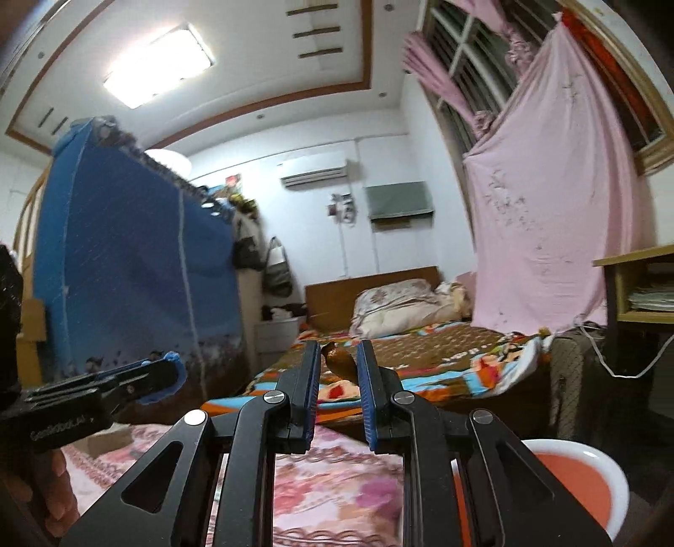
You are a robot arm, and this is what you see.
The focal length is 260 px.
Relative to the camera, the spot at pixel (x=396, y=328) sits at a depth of 197 cm.
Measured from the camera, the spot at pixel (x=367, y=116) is 289 cm away.
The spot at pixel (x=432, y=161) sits 230 cm from the camera.
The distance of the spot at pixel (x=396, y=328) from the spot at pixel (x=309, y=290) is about 108 cm.
